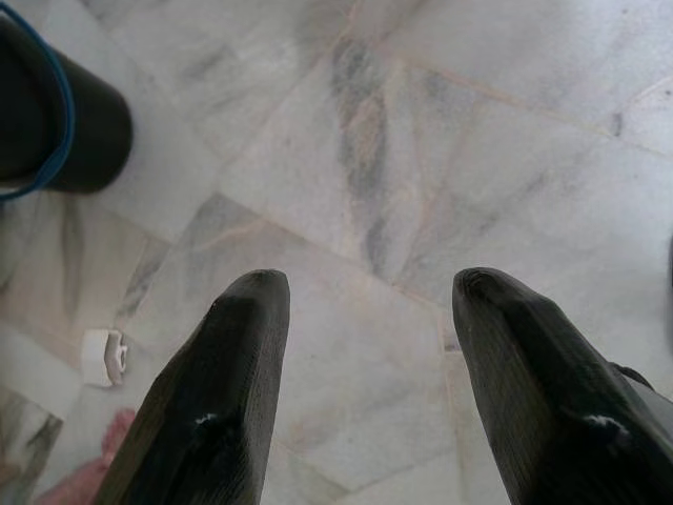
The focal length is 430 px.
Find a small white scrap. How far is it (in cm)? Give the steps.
Pixel: (104, 357)
Opposite edges: (99, 387), (106, 330)
Apparent size = √((106 - 99)² + (387 - 330)²) = 57 px
Physical size ≈ 10.9 cm
Distance from the camera = focal length × physical size / apparent size = 430 × 10.9 / 57 = 82.2 cm
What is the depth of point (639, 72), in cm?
57.3
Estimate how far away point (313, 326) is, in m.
0.687
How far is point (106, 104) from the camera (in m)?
0.766
